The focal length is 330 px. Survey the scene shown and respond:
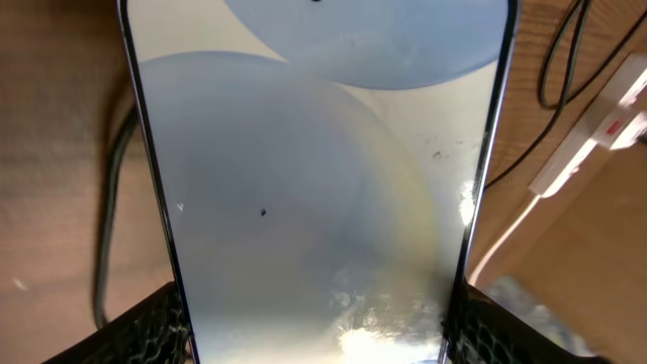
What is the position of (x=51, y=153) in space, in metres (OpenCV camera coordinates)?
(-0.100, -0.011, 0.119)

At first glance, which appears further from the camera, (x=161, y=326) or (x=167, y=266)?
(x=167, y=266)

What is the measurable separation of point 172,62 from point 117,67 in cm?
6.2

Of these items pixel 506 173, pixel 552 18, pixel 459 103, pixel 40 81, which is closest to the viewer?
pixel 459 103

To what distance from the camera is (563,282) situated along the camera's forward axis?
0.81 metres

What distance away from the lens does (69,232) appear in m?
0.14

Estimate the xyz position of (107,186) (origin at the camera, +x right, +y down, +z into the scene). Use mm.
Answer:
(-92, 2, 138)

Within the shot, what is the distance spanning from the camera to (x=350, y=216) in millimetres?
82

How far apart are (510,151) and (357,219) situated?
0.34 metres

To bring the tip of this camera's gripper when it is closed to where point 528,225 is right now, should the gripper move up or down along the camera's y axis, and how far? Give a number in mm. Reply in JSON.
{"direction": "down", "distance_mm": 56}

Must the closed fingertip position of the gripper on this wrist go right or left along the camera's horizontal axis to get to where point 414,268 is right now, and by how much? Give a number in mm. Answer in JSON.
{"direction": "right", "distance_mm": 25}

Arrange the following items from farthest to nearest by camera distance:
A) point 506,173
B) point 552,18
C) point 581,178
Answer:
point 581,178
point 506,173
point 552,18

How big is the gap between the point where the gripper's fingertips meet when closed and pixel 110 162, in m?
0.10

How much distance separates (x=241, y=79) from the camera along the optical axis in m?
0.07

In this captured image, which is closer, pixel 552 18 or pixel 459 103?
pixel 459 103

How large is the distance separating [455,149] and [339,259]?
0.04m

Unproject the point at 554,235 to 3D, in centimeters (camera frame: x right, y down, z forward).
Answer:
(57.9, 13.2, 81.9)

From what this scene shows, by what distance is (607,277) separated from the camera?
74.7 cm

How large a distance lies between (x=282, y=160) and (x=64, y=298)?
15.7 centimetres

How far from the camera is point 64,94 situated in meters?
0.11

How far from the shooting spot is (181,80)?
7.1 centimetres

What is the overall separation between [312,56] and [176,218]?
0.05 meters

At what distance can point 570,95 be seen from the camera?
36.3 cm

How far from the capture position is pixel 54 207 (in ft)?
0.43

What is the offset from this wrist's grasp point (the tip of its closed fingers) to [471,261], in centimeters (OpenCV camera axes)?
(26.3, 10.6, 48.6)

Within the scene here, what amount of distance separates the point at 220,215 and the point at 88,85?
0.08 m

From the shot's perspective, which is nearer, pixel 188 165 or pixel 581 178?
pixel 188 165
